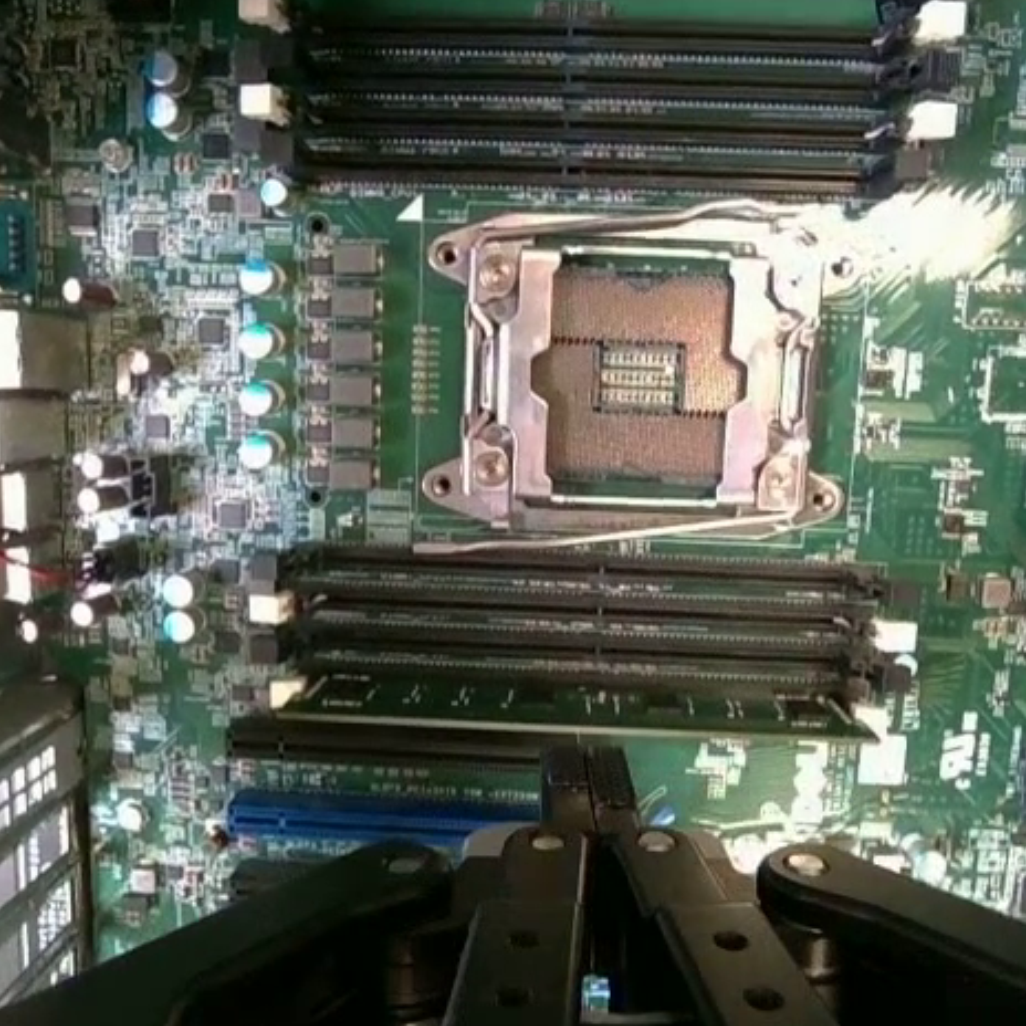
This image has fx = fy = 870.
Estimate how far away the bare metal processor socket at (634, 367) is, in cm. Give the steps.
True size ≈ 8.2 cm
Edge pixels: (465, 367), (810, 367)
Size in pixels = 810 − 465 = 345 px
Depth = focal length × true size ÷ size in pixels = 870 × 8.2 ÷ 345 = 20.7 cm
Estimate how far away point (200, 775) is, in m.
0.232
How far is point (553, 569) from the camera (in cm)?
21.6
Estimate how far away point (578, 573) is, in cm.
21.5
